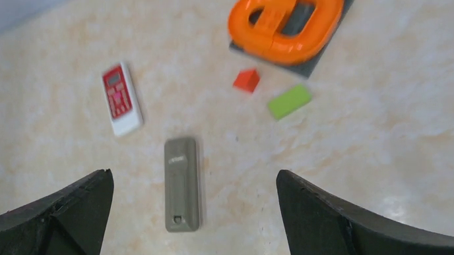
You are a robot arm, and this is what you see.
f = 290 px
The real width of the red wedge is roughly 3cm.
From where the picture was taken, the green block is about 37cm away.
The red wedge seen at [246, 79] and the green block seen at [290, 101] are 7cm apart.
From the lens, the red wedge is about 39cm away.
